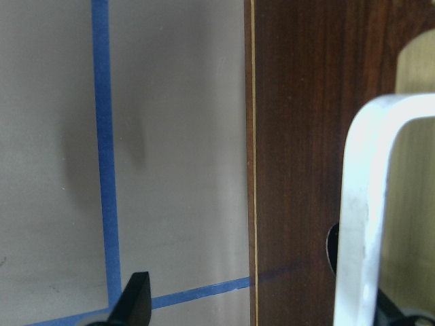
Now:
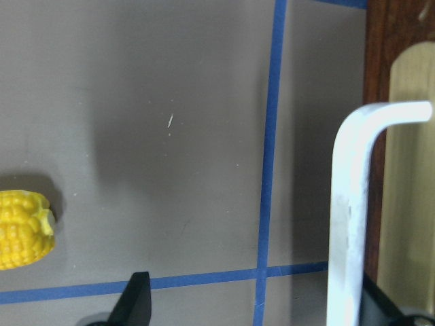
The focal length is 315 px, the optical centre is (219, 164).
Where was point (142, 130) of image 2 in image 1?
out of view
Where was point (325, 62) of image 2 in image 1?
[170, 56]
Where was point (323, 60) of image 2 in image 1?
[167, 55]
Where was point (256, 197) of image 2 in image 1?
[96, 225]
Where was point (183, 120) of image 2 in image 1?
out of view
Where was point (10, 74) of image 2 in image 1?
out of view
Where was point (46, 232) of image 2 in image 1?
out of view
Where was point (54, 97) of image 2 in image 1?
out of view
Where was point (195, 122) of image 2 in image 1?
out of view
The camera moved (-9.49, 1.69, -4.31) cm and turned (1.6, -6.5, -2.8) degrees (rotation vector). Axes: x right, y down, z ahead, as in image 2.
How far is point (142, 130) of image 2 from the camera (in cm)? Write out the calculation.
In image 1: out of view, so can't triangulate
Depth ≈ 23.6 cm
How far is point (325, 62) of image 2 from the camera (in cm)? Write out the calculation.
In image 1: (170, 56)
Lens distortion: small
Without the rotation = (170, 56) rotated by (-1.6, 6.5, 2.8) degrees = (211, 65)
Parallax in x = 211 - 325 = -114 px
Pixels from centre = 211 - 219 = -8 px
Depth = (focal length * move right - pixels from centre * move ahead) / parallax = (315 * (-9.49) - (-8) * (-4.31)) / (-114) = (-2989.35 - 34.48) / (-114) = -3023.83 / (-114) = 26.5 cm
